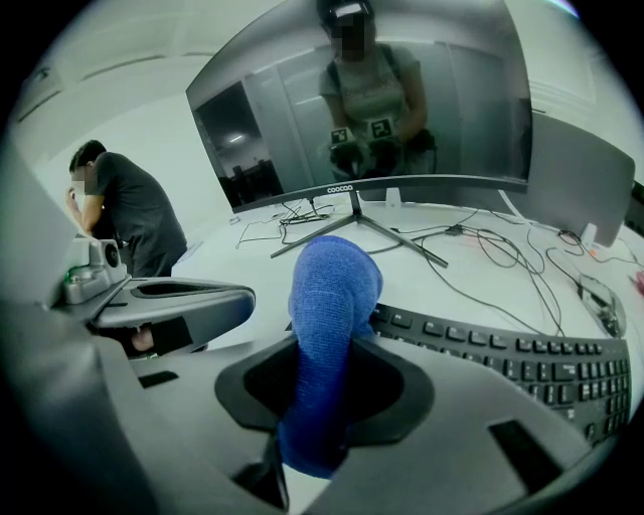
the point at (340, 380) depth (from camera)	83 mm
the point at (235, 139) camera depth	232 mm
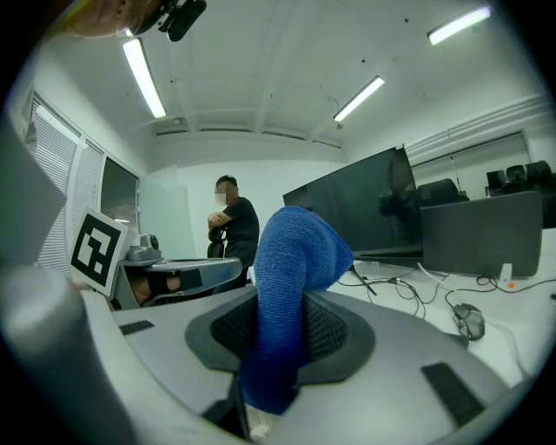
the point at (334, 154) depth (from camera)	3643 mm
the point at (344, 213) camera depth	481 mm
